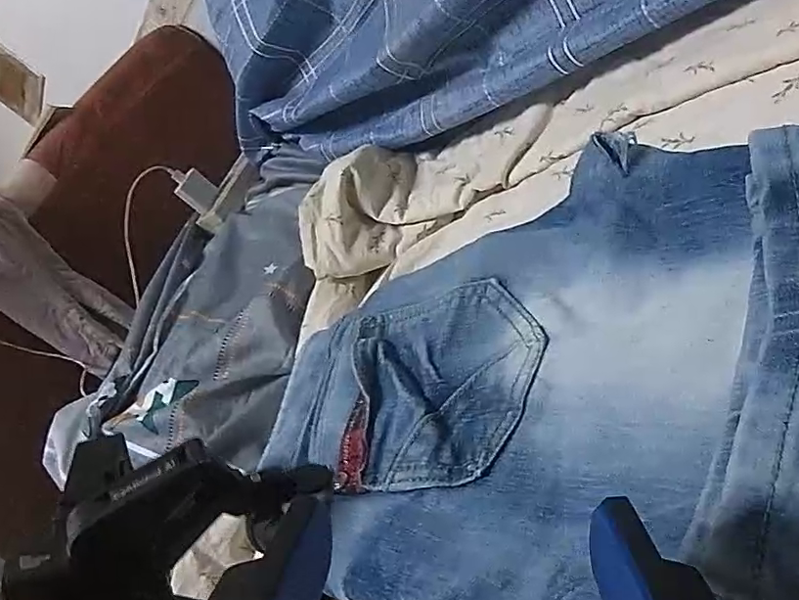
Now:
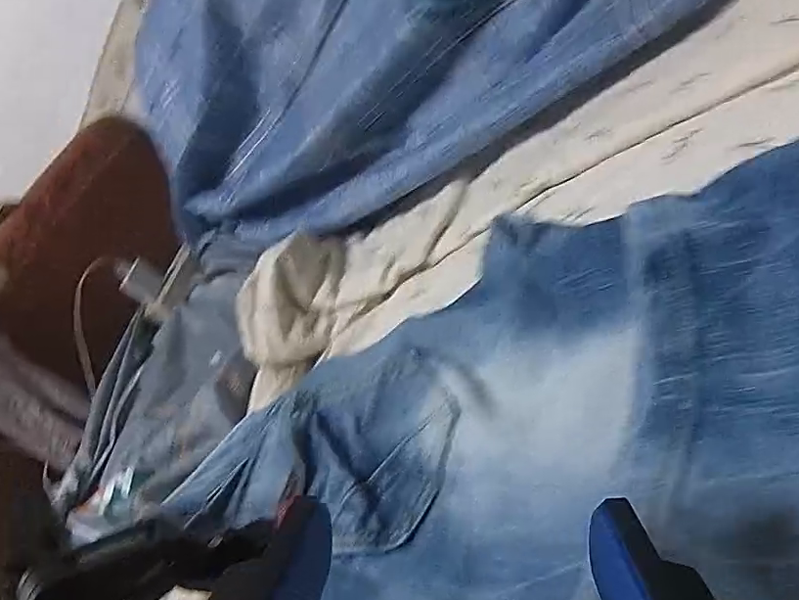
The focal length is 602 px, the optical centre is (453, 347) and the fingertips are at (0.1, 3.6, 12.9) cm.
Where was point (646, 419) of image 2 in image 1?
[767, 352]
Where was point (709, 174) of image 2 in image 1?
out of view
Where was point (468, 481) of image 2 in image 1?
[556, 411]
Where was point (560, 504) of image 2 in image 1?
[666, 437]
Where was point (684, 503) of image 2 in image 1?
out of view
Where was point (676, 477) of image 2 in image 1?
out of view
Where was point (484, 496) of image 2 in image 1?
[574, 427]
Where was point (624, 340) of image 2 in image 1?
[739, 270]
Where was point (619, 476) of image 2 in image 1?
[737, 410]
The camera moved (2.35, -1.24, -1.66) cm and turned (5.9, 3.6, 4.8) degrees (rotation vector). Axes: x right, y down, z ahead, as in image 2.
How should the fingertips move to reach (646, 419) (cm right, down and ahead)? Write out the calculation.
Same point in image 1: (767, 352)
Lens distortion: too large to triangulate
Estimated depth ≈ 19.1 cm
Right of the camera ≈ 6.4 cm
Down from the camera ≈ 2.4 cm
From the fingertips = (right, down, depth) - fingertips = (6.4, 2.4, 19.1) - (0.1, 3.6, 12.9) = (6.3, -1.2, 6.2) cm
Between the fingers? no
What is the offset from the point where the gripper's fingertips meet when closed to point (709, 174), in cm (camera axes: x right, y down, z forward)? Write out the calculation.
Same point in image 1: out of view, so can't triangulate
Estimated depth ≈ 25.6 cm
Right of the camera ≈ 12.0 cm
Down from the camera ≈ -8.1 cm
From the fingertips = (right, down, depth) - fingertips = (12.0, -8.1, 25.6) - (0.1, 3.6, 12.9) = (11.9, -11.7, 12.7) cm
Between the fingers? no
